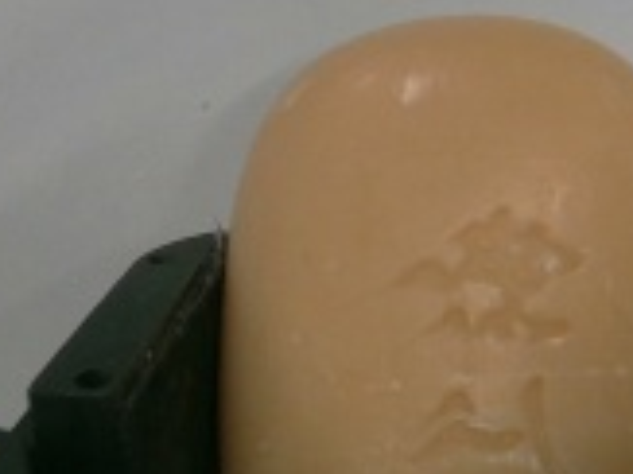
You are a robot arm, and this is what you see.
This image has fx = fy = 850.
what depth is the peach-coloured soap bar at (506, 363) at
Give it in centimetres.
It's roughly 7.1cm from the lens.
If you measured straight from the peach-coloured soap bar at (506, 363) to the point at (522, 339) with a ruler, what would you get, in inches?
About 0.1in.
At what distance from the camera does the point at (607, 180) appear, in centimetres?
Maybe 7.8cm.
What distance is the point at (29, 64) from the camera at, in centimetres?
It's about 12.7cm away.
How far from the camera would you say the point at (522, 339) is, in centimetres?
Somewhere near 7.2cm.
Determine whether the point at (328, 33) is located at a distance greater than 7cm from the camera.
yes
